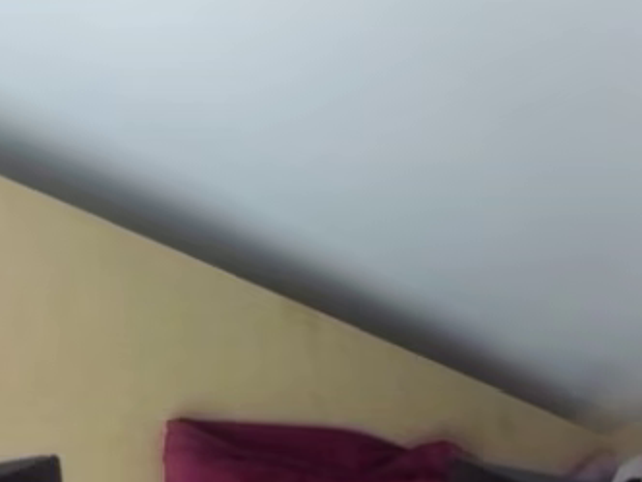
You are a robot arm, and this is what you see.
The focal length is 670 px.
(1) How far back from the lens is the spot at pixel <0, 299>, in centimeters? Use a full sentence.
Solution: The distance between the lens and the spot at pixel <0, 299> is 38.8 centimeters.
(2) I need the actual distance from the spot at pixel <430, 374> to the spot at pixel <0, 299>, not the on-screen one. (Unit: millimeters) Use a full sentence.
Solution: The spot at pixel <430, 374> and the spot at pixel <0, 299> sit about 431 millimeters from each other.
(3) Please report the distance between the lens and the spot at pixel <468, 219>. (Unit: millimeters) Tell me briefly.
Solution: The depth of the spot at pixel <468, 219> is 675 millimeters.
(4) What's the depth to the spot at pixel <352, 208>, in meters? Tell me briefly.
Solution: The depth of the spot at pixel <352, 208> is 0.650 meters.
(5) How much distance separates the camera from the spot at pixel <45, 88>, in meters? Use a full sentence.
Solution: In camera coordinates, the spot at pixel <45, 88> has a depth of 0.512 meters.
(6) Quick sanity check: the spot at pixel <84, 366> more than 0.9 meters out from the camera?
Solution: No
